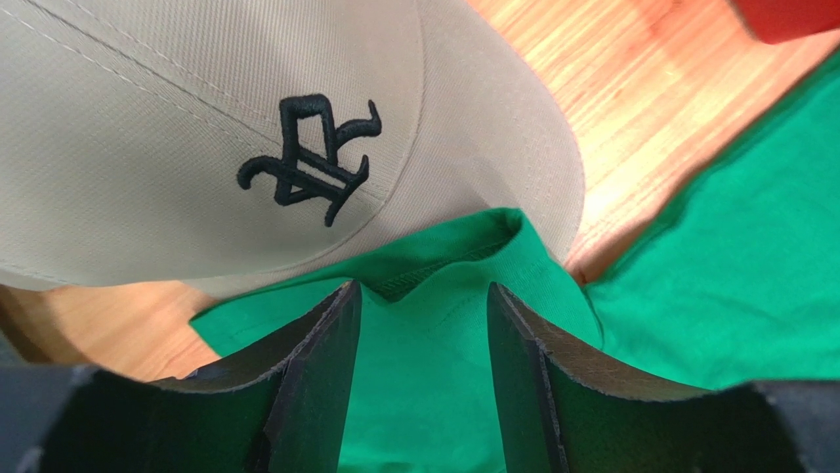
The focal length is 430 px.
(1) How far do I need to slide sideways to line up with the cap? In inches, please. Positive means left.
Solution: 1.8
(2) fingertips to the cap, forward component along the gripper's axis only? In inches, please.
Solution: 0.3
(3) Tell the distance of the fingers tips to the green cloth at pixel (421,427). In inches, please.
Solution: 3.5
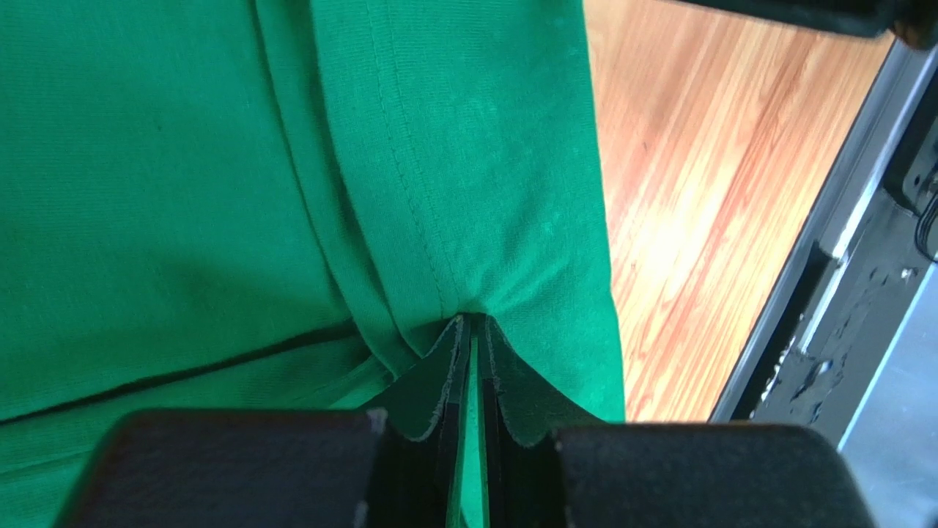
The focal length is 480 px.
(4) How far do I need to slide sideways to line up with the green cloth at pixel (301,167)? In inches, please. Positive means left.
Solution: 1.7
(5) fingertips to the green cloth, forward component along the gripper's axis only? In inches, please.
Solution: 0.6
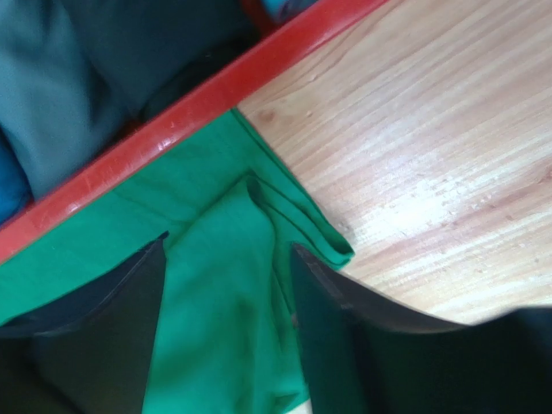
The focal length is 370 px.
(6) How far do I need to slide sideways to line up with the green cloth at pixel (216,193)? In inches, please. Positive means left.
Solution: 0.3
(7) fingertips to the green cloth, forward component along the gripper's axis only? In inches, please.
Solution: 3.0
